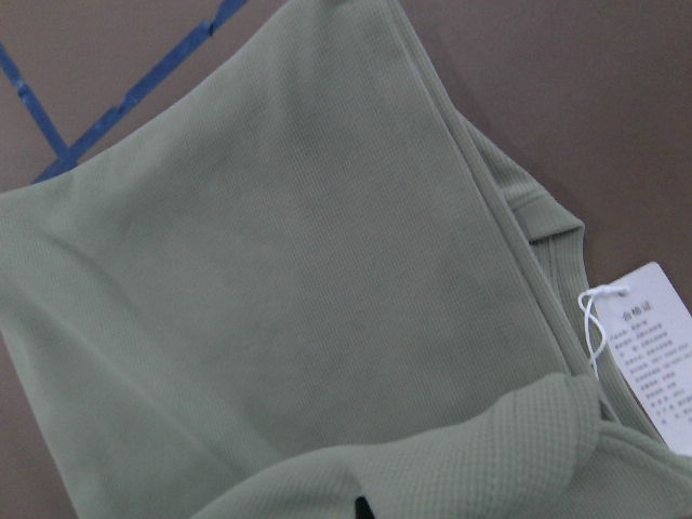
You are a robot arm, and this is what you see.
camera range to point <343, 235> - 0.271 m.
farther from camera (point <413, 69> vs point <44, 444>) - Point <44, 444>.
3D distance between point <343, 235> and point <143, 401> - 0.162 m.
true distance point <258, 120> to point <172, 237> - 0.086 m.
camera range to point <172, 237> - 0.296 m.
point <143, 401> depth (from camera) - 0.306 m.
point <258, 120> z-depth - 0.279 m.
